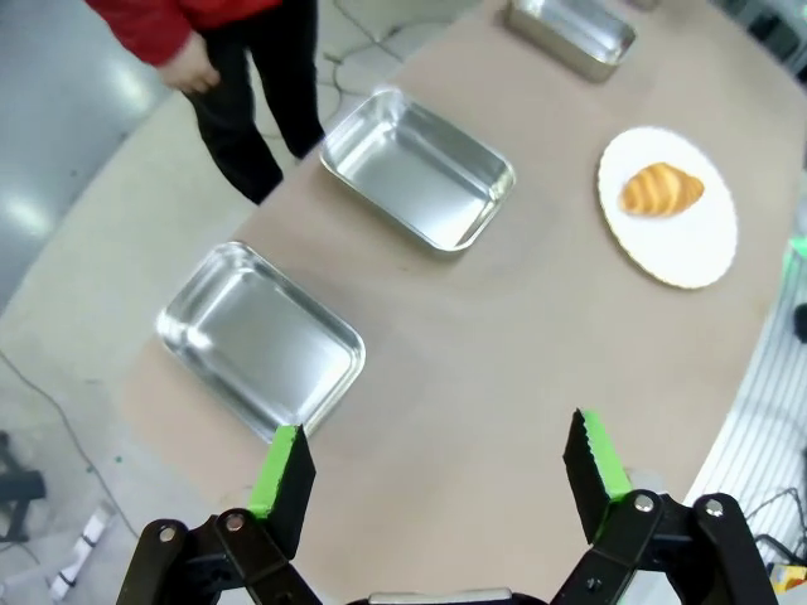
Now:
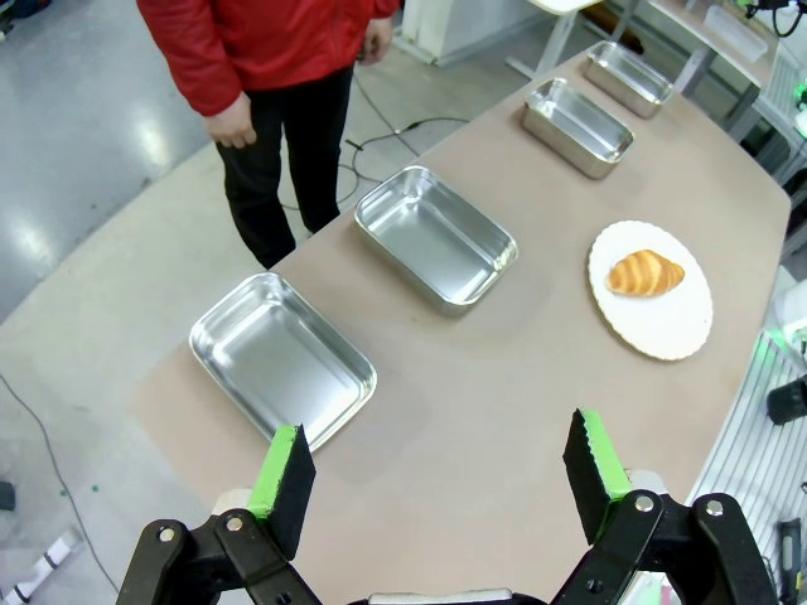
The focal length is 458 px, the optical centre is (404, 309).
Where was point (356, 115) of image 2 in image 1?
[329, 27]
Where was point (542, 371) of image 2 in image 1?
[554, 311]
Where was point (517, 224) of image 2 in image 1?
[513, 141]
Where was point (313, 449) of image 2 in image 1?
[309, 434]
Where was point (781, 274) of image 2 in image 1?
[802, 180]
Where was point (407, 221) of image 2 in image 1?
[387, 151]
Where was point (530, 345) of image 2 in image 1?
[537, 283]
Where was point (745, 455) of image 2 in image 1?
[773, 377]
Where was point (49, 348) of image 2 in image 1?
[52, 326]
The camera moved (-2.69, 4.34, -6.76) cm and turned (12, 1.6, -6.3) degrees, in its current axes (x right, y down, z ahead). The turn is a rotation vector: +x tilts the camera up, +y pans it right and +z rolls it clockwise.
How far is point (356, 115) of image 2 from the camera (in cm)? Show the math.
Match in image 1: (329, 27)
Lens distortion: too large to triangulate
Depth by eye ≈ 189.0 cm
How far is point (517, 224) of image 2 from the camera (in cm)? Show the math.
Match in image 1: (513, 141)
Lens distortion: too large to triangulate
Depth by eye ≈ 62.3 cm
